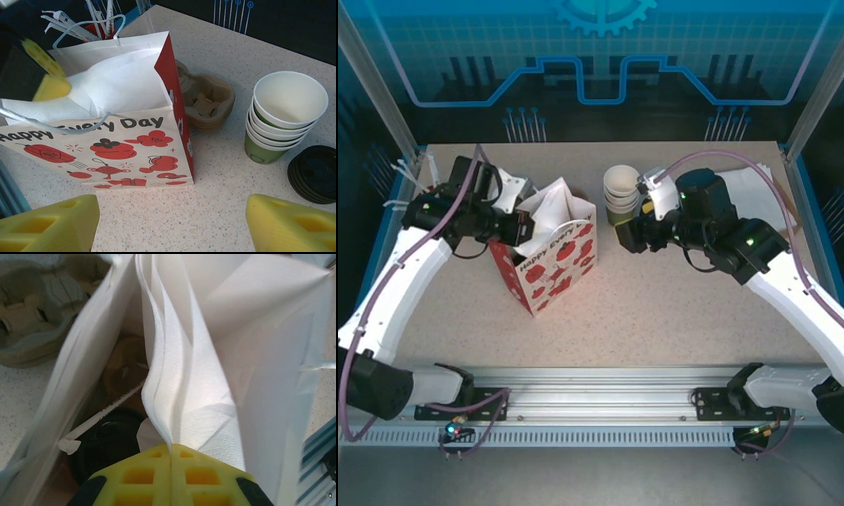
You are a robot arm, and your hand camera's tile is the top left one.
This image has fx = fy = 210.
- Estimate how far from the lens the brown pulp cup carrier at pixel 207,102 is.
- ~44.0 cm
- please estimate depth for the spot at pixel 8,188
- ~46.7 cm
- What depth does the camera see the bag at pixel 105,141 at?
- ~23.8 cm
